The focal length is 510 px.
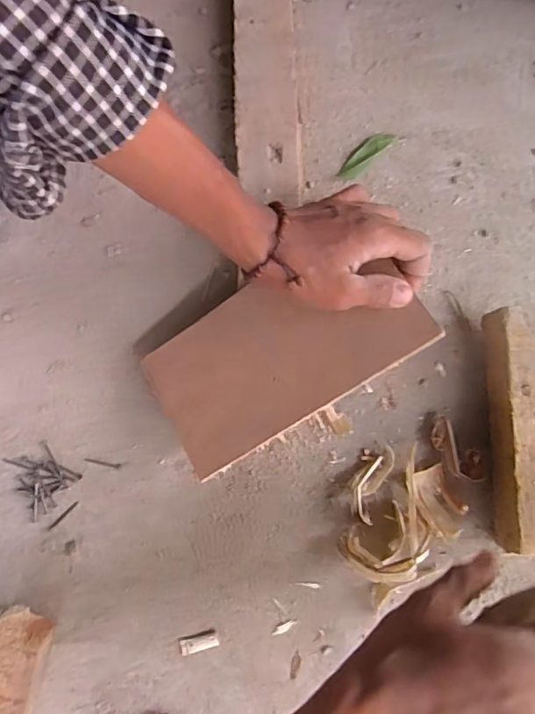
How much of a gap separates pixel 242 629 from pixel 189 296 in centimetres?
27.9

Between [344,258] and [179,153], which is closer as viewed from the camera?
[179,153]

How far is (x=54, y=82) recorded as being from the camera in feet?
0.793

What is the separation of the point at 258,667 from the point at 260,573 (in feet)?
0.233

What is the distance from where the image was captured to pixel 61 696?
1.292 ft

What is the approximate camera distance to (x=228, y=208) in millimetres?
314

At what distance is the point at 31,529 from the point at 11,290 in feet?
0.670

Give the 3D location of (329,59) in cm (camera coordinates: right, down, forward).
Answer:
(6.0, -28.9, 49.6)

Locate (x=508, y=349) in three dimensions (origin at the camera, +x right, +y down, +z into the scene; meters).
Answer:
(0.192, -0.006, 0.408)

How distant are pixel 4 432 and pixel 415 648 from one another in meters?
0.351

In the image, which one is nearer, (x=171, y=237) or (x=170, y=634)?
(x=170, y=634)

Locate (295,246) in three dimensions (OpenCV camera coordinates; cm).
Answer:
(1.8, -7.2, 33.4)

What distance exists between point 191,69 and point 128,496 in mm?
400

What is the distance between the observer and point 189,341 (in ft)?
1.348

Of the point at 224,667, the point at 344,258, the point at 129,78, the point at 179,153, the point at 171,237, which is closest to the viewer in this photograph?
the point at 129,78

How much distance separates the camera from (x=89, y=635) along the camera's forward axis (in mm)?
403

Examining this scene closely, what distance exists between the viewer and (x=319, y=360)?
378 millimetres

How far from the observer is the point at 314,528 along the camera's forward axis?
424 mm

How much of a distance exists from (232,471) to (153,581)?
0.107 metres

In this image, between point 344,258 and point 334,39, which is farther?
point 334,39

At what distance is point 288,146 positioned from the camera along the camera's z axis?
44.4 cm

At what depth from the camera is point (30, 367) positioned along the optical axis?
0.440 metres

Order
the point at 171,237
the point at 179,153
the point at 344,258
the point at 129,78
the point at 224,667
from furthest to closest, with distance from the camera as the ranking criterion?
the point at 171,237, the point at 224,667, the point at 344,258, the point at 179,153, the point at 129,78
